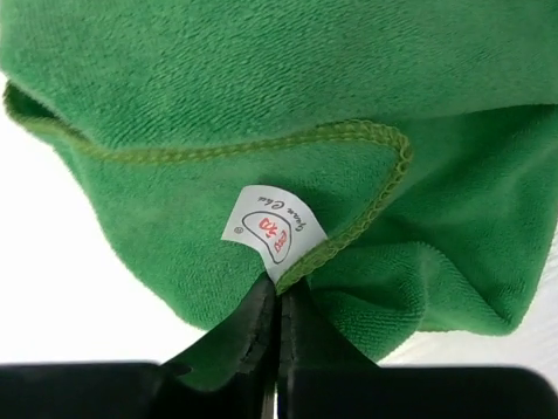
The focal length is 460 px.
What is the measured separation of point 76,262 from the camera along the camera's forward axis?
0.24 m

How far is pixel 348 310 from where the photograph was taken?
13.8cm

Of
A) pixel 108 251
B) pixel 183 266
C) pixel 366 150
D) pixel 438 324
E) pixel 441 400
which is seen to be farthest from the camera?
pixel 108 251

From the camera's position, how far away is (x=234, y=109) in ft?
0.34

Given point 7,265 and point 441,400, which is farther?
point 7,265

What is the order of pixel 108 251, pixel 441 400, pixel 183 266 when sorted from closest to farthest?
pixel 441 400, pixel 183 266, pixel 108 251

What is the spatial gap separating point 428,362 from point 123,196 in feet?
0.51

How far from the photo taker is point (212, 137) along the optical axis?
0.11m

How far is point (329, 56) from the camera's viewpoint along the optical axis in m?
0.10

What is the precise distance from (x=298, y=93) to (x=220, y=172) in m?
0.03

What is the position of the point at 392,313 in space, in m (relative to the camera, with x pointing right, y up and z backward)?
(0.035, -0.032, -0.141)

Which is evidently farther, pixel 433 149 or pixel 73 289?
pixel 73 289

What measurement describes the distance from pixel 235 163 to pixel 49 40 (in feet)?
0.17

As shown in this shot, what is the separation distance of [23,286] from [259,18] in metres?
0.22

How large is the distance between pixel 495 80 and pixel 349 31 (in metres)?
0.04

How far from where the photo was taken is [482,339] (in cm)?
19.8

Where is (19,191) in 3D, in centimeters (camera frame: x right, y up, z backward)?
(-13.2, 0.9, -24.0)

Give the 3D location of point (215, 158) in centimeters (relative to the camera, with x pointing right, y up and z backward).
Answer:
(-1.6, 1.3, -11.9)

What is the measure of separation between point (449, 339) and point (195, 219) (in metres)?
0.13

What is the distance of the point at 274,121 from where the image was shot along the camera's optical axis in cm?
10.5

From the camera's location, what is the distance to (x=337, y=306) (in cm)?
13.9

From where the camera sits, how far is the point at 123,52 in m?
0.11
